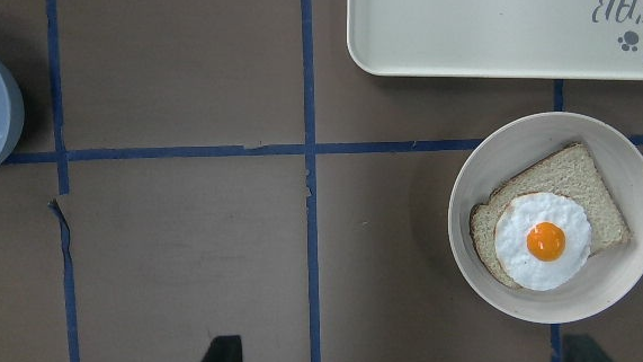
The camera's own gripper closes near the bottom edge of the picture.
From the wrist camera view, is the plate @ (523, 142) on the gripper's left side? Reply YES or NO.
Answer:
NO
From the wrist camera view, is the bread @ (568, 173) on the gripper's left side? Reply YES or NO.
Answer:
NO
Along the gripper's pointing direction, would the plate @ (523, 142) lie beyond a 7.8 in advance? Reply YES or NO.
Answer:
YES
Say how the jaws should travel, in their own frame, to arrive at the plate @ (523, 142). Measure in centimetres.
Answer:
14 cm right, then 4 cm up, then 34 cm forward
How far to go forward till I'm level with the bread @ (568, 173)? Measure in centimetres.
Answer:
~33 cm
